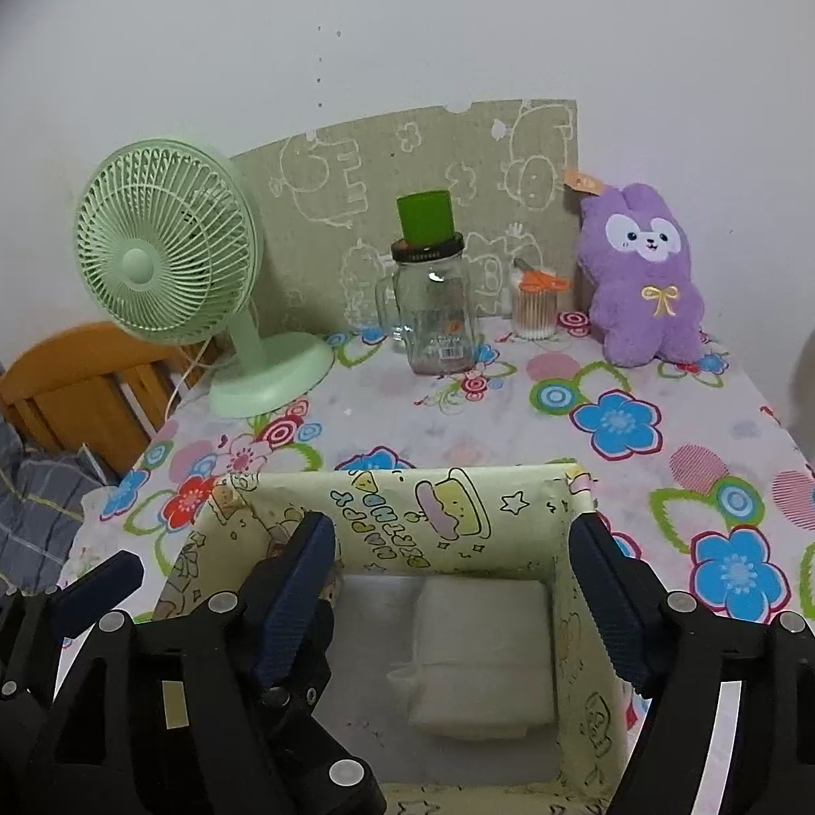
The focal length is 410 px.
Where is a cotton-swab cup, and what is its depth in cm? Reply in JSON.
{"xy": [536, 307], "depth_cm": 44.9}
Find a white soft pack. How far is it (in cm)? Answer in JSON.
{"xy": [485, 650], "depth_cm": 17.7}
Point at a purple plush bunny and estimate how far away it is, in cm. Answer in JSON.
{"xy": [644, 283], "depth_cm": 37.5}
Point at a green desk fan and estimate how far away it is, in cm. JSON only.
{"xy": [167, 250], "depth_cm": 26.8}
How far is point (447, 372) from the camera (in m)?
0.431
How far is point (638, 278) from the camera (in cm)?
37.6
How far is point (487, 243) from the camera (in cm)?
48.6
